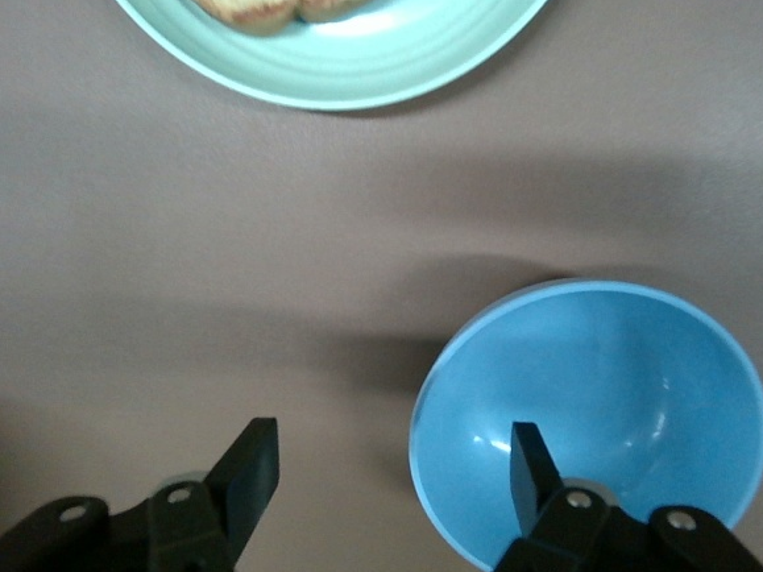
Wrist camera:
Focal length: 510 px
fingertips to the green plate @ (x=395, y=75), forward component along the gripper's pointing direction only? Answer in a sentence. I'd say 4.9 cm.
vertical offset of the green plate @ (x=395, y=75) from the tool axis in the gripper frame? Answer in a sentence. Go 13.3 cm up.
